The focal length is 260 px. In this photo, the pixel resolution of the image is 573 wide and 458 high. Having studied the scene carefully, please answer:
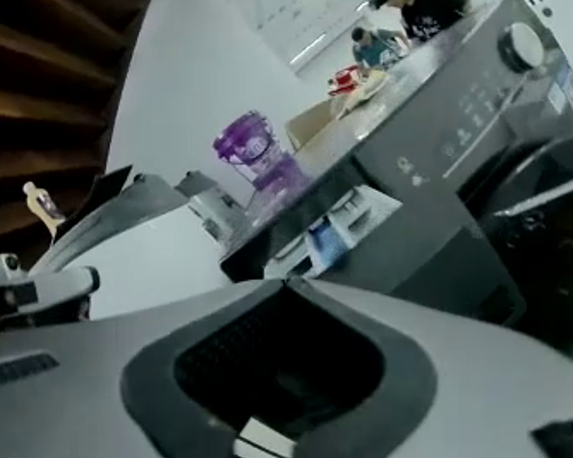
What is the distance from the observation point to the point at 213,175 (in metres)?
1.69

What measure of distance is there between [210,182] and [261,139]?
0.81 m

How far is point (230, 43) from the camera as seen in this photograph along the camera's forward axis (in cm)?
142.8

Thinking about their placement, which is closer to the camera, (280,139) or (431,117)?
(431,117)

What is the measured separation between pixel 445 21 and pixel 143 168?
2.04 metres

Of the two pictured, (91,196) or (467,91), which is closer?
(467,91)

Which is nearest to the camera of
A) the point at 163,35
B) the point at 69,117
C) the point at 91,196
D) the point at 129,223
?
the point at 129,223

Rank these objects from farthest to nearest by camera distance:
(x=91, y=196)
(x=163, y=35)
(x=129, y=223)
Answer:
1. (x=163, y=35)
2. (x=91, y=196)
3. (x=129, y=223)

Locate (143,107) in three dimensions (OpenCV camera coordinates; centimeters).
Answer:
(-98.0, -77.0, 147.3)

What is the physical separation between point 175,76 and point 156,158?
1.897 ft

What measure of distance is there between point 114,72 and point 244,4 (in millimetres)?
2212

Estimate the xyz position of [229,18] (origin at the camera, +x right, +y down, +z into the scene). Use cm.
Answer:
(-41.2, -142.6, 137.1)

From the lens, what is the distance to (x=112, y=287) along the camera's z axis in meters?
0.45

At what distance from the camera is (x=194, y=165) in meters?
1.65

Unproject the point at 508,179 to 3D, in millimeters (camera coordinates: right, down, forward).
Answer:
(255, -41, 243)

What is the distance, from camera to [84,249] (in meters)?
0.43

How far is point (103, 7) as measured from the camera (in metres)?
0.97

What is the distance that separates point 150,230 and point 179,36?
5.257 feet

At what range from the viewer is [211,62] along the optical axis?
1447 mm

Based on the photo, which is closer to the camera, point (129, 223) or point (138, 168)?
point (129, 223)

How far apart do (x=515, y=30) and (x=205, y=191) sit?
1.27 metres

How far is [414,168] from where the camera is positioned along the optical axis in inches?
10.12

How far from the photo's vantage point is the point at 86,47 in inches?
40.40
